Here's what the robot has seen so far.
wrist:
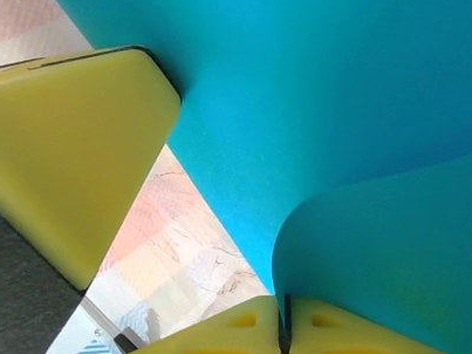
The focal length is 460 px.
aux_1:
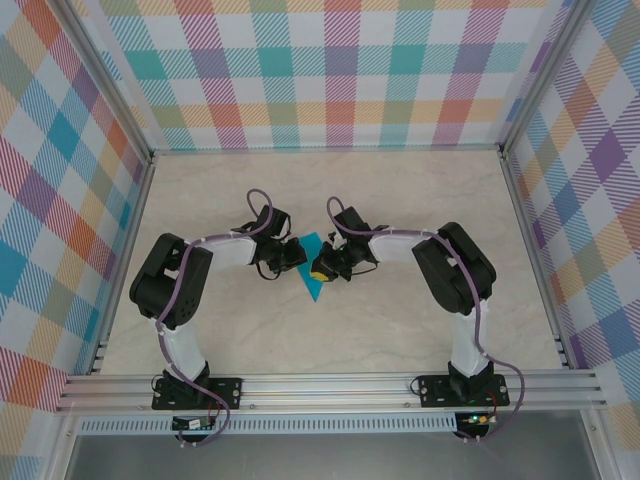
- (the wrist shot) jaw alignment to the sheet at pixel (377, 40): right 1.1 cm and up 5.9 cm
